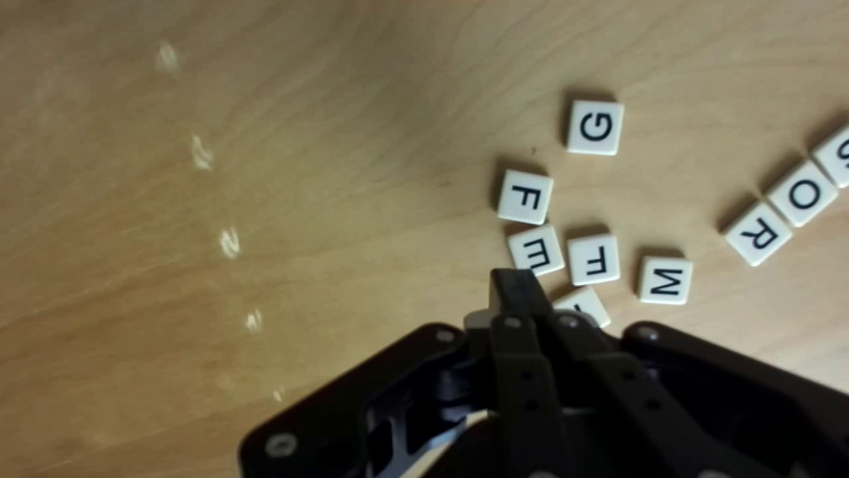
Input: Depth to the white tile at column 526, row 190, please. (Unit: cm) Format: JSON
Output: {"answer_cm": 18.5}
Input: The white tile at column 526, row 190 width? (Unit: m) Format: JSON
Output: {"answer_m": 0.019}
